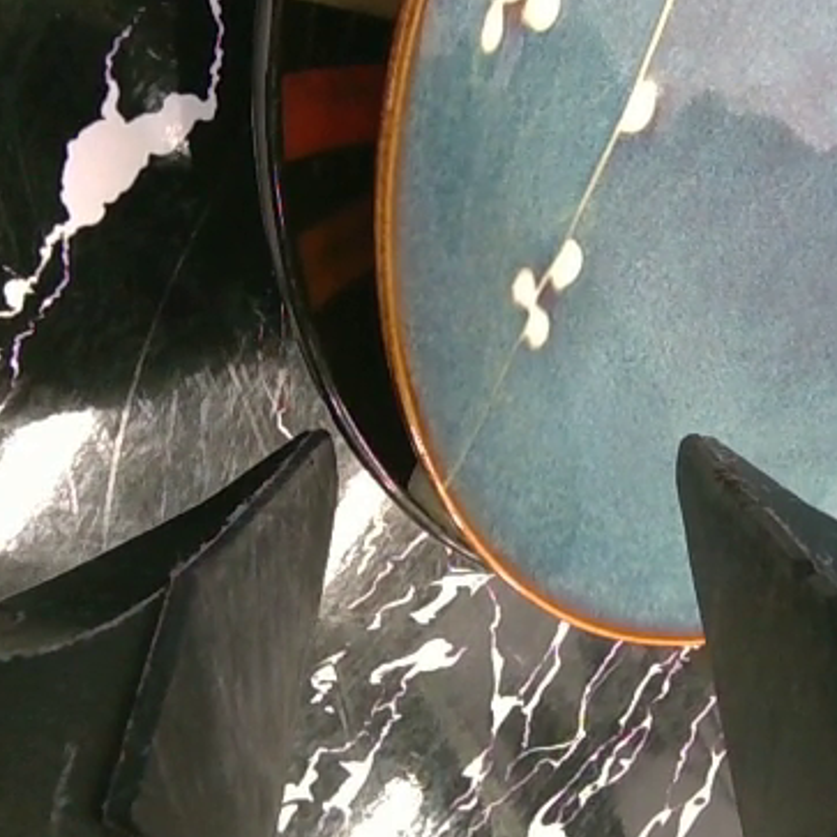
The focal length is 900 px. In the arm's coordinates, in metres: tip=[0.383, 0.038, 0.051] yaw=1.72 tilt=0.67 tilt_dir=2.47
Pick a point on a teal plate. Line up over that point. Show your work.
Teal plate: pixel (798, 162)
Where the gripper would land: (497, 432)
Offset right in the picture ≈ 0.076 m
Offset up in the picture ≈ 0.035 m
Picture right, in the arm's axes = (cos(yaw), sin(yaw)) = (cos(1.72), sin(1.72)) = (-0.149, 0.989)
Picture up, in the arm's axes = (-sin(yaw), cos(yaw)) = (-0.989, -0.149)
Move = offset right * picture right + offset up * picture up = 0.076 * (-0.149, 0.989) + 0.035 * (-0.989, -0.149) = (-0.046, 0.070) m
Target = tip + move = (0.383, 0.038) + (-0.046, 0.070) = (0.337, 0.108) m
Length of the move = sqrt((-0.046)^2 + 0.070^2) = 0.084 m
Already lined up (within 0.02 m)? 0.084 >= 0.02, so no
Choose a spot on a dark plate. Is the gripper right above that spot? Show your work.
Dark plate: pixel (333, 118)
Where the gripper would land: (497, 432)
Offset right in the picture ≈ -0.023 m
Offset up in the picture ≈ 0.054 m
Picture right, in the arm's axes = (cos(yaw), sin(yaw)) = (cos(1.72), sin(1.72)) = (-0.149, 0.989)
Picture up, in the arm's axes = (-sin(yaw), cos(yaw)) = (-0.989, -0.149)
Move = offset right * picture right + offset up * picture up = -0.023 * (-0.149, 0.989) + 0.054 * (-0.989, -0.149) = (-0.050, -0.031) m
Target = tip + move = (0.383, 0.038) + (-0.050, -0.031) = (0.333, 0.007) m
Length of the move = sqrt((-0.050)^2 + (-0.031)^2) = 0.059 m
Lined up (within 0.02 m)? 0.059 >= 0.02, so no
